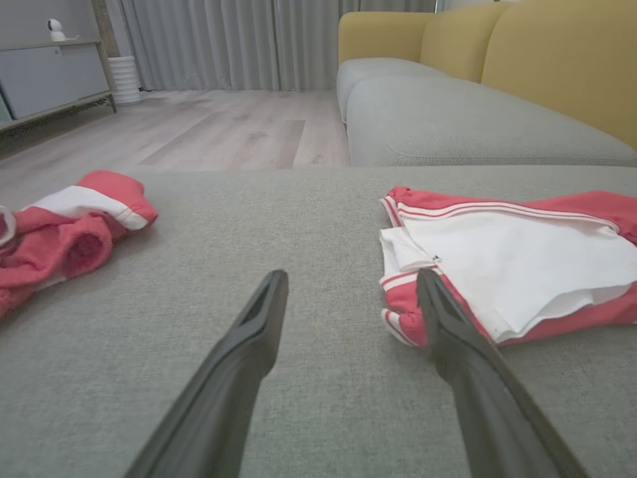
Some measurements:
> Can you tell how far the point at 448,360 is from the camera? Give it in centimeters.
7.8 cm
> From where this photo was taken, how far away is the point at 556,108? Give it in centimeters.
90.8 cm
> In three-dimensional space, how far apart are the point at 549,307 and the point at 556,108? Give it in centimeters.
104.7 cm
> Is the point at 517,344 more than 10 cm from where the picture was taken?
yes
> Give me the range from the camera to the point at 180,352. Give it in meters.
0.181 m
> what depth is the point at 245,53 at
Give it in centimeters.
334.3 cm
